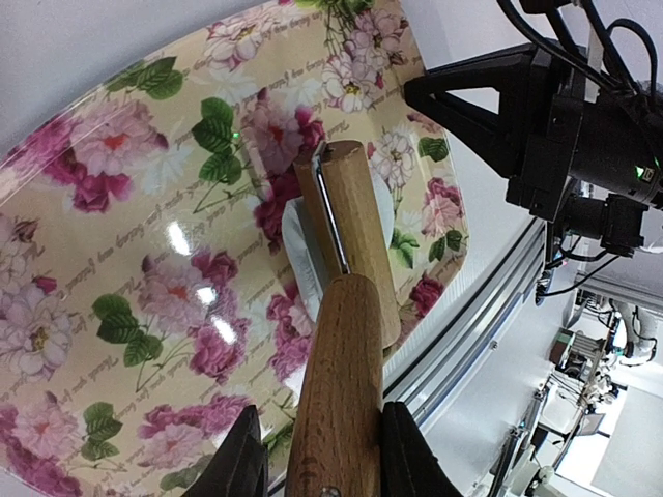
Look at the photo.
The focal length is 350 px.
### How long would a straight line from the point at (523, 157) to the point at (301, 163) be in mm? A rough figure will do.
about 108 millimeters

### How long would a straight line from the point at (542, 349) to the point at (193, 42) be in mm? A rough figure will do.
about 730 millimeters

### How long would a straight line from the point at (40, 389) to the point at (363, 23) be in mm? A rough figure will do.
about 235 millimeters

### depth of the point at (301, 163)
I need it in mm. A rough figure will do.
about 134 millimeters

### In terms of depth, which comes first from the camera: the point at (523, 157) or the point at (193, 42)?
the point at (193, 42)

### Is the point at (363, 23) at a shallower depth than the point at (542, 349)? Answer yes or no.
yes

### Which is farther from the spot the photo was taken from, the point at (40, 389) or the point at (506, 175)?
the point at (506, 175)

